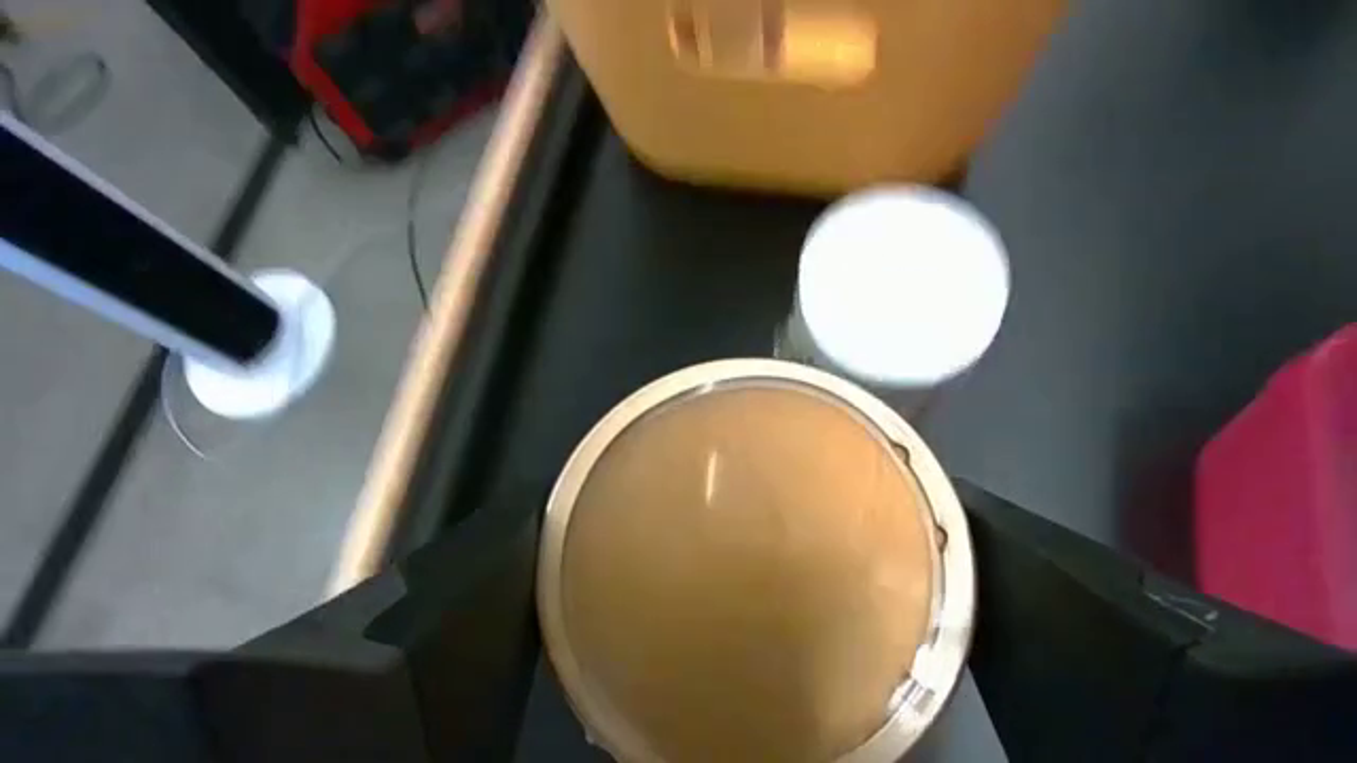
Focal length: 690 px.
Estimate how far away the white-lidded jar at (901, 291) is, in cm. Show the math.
Actual size ~ 4.5 cm
Endpoints: (803, 245), (995, 335)
Size in the image = sqrt((995 - 803)**2 + (335 - 245)**2) = 212 px
Depth = focal length * actual size / size in the image = 690 * 4.5 / 212 = 14.6 cm
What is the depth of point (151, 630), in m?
1.134
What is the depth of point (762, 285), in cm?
27.2
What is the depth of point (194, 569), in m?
1.163
